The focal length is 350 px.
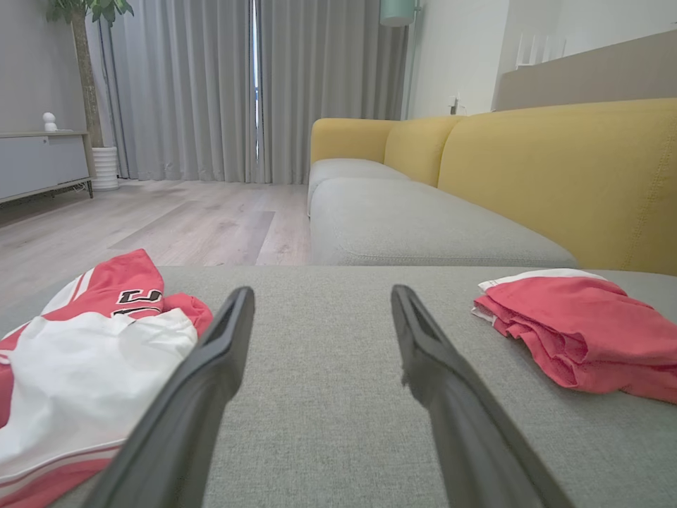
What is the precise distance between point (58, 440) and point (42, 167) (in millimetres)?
2596

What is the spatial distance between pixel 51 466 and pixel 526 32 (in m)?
2.254

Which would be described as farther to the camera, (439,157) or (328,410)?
(439,157)

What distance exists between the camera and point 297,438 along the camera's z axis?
22.2cm

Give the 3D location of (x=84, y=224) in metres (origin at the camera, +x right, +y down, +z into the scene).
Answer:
(-1.492, -0.179, 1.939)

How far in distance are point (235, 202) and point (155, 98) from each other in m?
1.653

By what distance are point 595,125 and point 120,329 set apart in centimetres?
103.7

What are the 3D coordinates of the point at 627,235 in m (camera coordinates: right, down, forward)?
(0.606, -0.039, 0.737)

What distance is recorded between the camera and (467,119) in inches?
63.45

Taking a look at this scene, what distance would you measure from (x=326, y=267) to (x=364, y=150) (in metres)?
2.499

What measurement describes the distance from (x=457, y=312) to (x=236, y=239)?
159.8 centimetres

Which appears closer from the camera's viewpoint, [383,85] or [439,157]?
[439,157]

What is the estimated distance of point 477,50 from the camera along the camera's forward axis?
201.6 cm

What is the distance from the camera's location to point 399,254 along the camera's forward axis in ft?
2.369

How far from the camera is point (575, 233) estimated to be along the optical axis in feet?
2.807

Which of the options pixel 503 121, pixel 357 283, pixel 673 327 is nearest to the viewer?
pixel 673 327

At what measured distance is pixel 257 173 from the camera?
144.56 inches

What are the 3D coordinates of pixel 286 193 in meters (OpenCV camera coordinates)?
(-0.472, -0.547, 3.142)

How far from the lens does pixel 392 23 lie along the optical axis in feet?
9.813

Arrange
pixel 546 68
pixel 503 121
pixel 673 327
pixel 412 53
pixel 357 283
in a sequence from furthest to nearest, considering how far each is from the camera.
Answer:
pixel 412 53
pixel 546 68
pixel 503 121
pixel 357 283
pixel 673 327

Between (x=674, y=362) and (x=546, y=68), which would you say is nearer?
(x=674, y=362)

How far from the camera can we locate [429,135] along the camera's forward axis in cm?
187.3

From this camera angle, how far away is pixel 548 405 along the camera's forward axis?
0.262 meters
